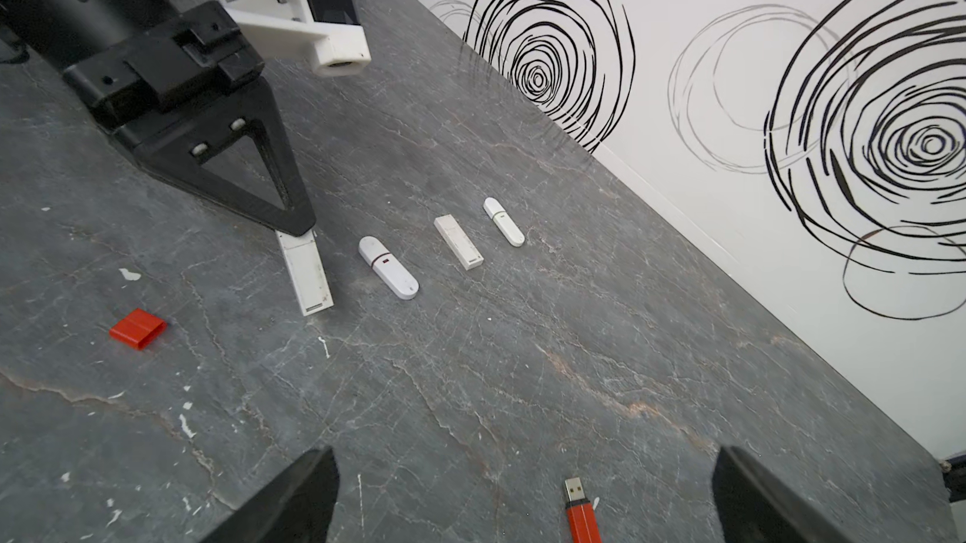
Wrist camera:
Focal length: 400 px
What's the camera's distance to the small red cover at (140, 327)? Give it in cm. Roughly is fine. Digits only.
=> 21
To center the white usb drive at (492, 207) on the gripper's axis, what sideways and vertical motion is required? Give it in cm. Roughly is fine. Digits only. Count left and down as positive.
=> [+4, +7]
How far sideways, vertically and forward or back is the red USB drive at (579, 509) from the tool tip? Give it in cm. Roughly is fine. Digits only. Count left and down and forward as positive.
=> [-3, +17, +9]
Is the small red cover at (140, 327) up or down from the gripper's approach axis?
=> down
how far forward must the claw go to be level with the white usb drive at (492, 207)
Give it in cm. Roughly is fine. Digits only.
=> 32
